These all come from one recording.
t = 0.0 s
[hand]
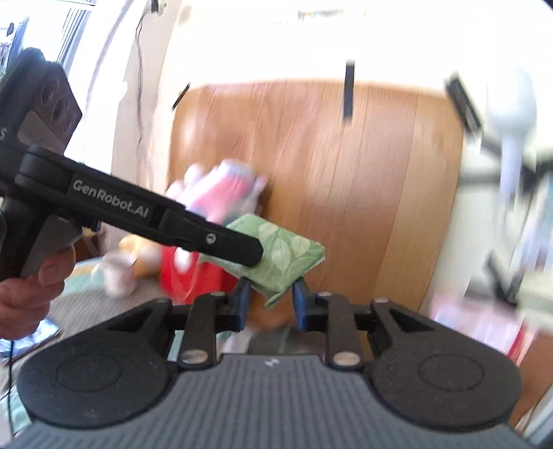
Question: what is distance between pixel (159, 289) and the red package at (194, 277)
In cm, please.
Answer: roughly 13.7 cm

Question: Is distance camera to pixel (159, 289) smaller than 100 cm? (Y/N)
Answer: Y

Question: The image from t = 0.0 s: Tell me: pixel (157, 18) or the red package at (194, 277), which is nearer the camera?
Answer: the red package at (194, 277)

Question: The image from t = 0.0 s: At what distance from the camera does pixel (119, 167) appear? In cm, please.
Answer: roughly 75.4 cm

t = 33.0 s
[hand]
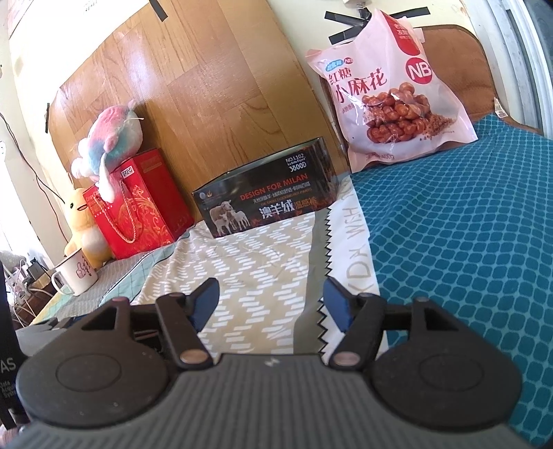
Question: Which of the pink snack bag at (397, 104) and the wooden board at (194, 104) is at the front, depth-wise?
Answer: the pink snack bag

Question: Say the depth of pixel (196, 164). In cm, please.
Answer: roughly 54.0 cm

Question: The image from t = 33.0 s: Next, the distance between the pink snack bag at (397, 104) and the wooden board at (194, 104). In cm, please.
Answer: roughly 38.2 cm

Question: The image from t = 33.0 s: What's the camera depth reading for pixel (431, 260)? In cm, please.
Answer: roughly 15.8 cm

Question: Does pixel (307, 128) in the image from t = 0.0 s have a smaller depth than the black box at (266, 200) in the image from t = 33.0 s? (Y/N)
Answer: N

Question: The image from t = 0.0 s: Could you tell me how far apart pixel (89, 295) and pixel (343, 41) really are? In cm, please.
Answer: roughly 79.4 cm

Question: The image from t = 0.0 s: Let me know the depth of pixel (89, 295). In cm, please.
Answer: roughly 48.1 cm

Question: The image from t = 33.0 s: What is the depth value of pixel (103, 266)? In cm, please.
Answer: roughly 55.1 cm

